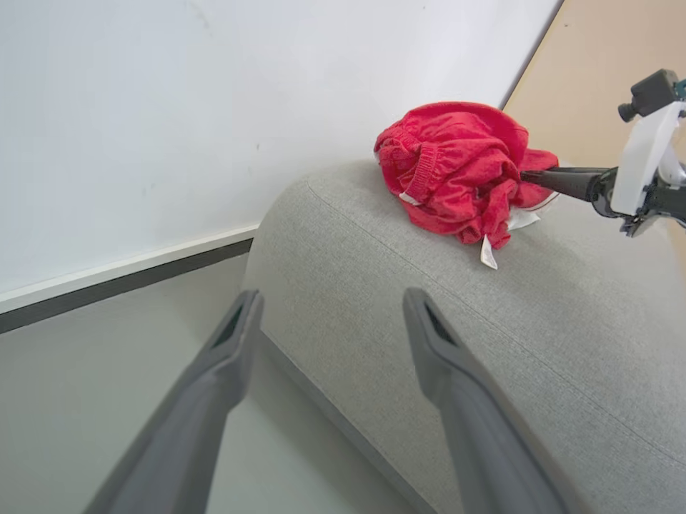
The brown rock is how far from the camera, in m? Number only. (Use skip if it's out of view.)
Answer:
skip
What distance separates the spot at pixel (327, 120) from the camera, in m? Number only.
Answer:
0.756
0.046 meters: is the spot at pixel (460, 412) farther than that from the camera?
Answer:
yes
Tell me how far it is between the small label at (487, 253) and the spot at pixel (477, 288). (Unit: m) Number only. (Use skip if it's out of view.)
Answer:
0.045
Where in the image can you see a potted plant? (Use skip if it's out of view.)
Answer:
skip
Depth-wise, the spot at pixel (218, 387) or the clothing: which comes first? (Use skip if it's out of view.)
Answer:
spot at pixel (218, 387)
